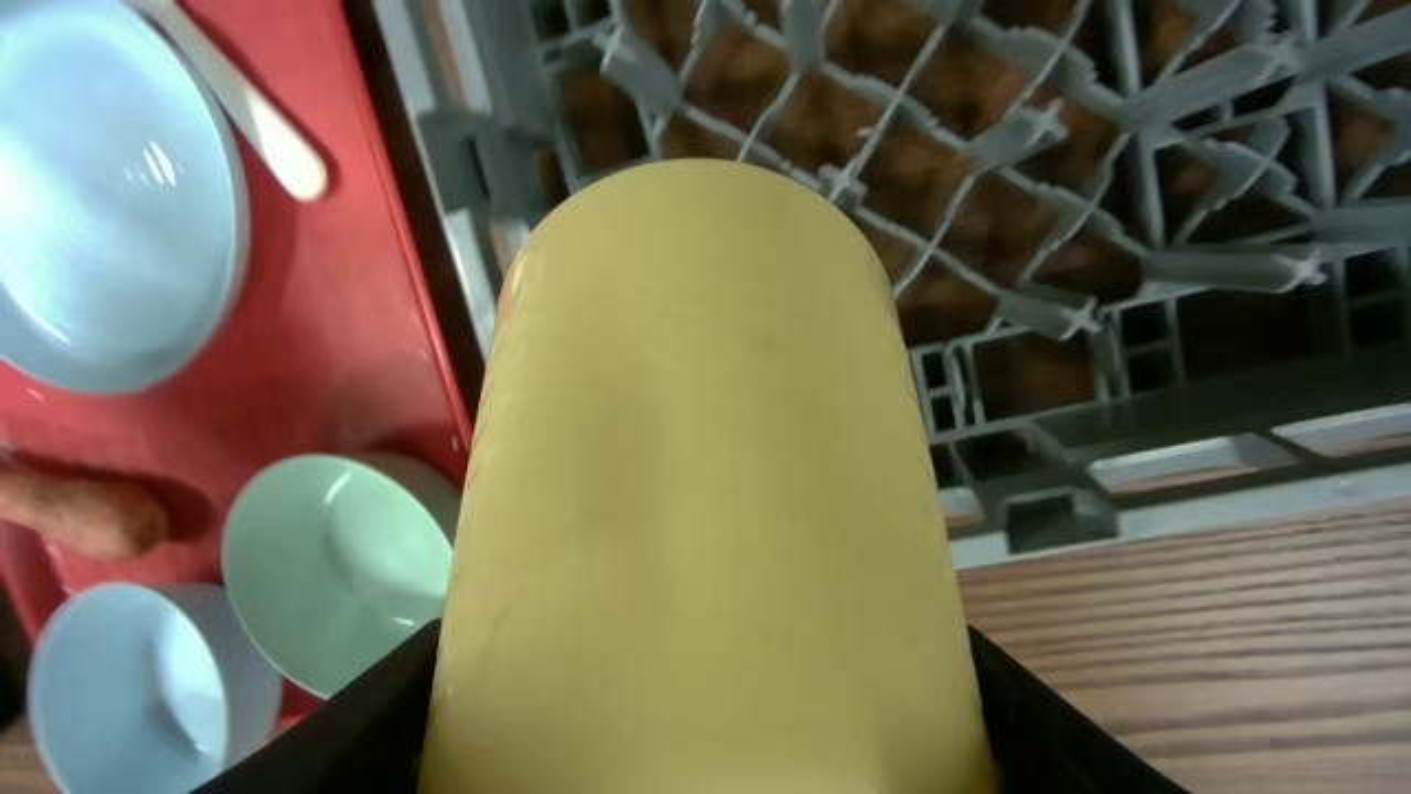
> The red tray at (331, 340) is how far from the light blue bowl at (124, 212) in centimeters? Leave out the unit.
11.8
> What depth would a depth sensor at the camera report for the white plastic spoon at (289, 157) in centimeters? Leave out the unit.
31.2
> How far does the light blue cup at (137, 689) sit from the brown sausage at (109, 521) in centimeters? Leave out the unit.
10.9
